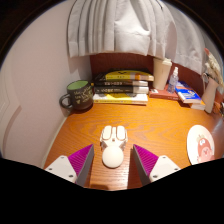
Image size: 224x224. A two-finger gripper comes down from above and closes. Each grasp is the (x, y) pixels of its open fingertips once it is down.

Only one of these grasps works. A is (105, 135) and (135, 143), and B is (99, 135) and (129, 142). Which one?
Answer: B

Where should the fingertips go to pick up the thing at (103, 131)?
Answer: [[96, 145], [130, 141]]

